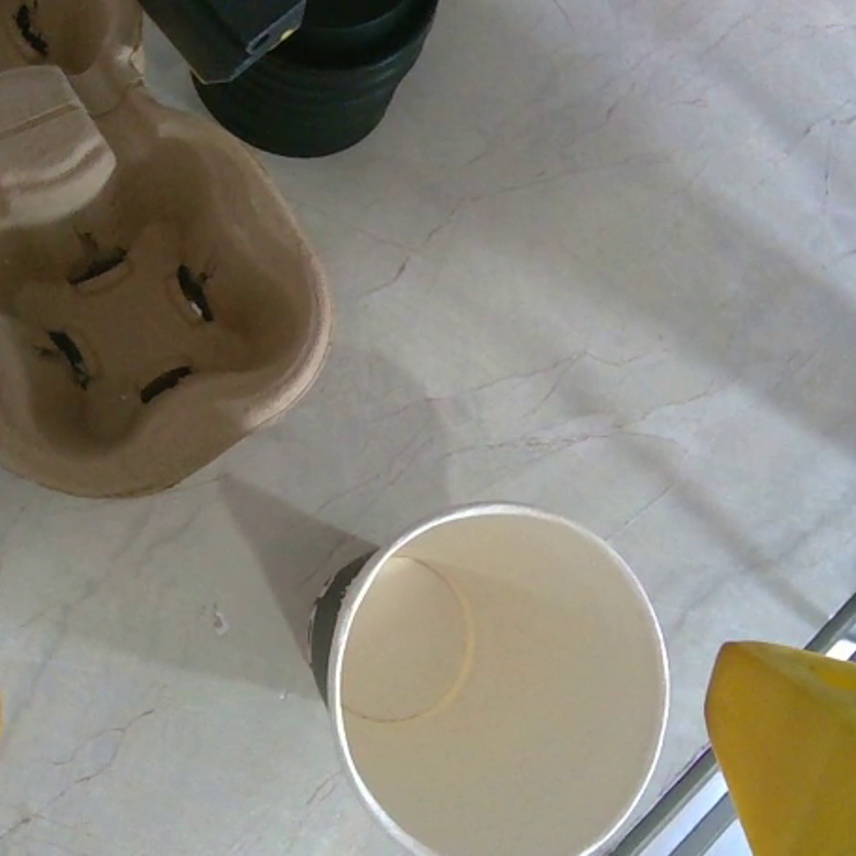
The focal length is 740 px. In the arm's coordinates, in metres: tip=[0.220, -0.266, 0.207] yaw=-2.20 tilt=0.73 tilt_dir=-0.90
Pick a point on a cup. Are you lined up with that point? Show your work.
Cup: pixel (505, 687)
Going straight down, the gripper lands at: (229, 625)
Error right in the image: about 0.091 m
Error up in the image: about -0.021 m
Image right, in the arm's axes = (cos(yaw), sin(yaw)) = (cos(-2.20), sin(-2.20)) = (-0.589, -0.808)
Image up, in the arm's axes = (-sin(yaw), cos(yaw)) = (0.808, -0.589)
Move = error right * image right + error up * image up = 0.091 * (-0.589, -0.808) + (-0.021) * (0.808, -0.589) = (-0.071, -0.061) m
Target = tip + move = (0.220, -0.266) + (-0.071, -0.061) = (0.149, -0.327) m
Length of the move = sqrt((-0.071)^2 + (-0.061)^2) = 0.094 m
Lined up (within 0.02 m)? 0.094 >= 0.02, so no
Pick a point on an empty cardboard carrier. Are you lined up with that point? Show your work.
Empty cardboard carrier: pixel (111, 312)
Going straight down, the gripper lands at: (229, 625)
Error right in the image: about -0.047 m
Error up in the image: about 0.105 m
Image right, in the arm's axes = (cos(yaw), sin(yaw)) = (cos(-2.20), sin(-2.20)) = (-0.589, -0.808)
Image up, in the arm's axes = (-sin(yaw), cos(yaw)) = (0.808, -0.589)
Move = error right * image right + error up * image up = -0.047 * (-0.589, -0.808) + 0.105 * (0.808, -0.589) = (0.113, -0.024) m
Target = tip + move = (0.220, -0.266) + (0.113, -0.024) = (0.333, -0.290) m
Length of the move = sqrt(0.113^2 + (-0.024)^2) = 0.116 m
Lined up (within 0.02 m)? 0.116 >= 0.02, so no
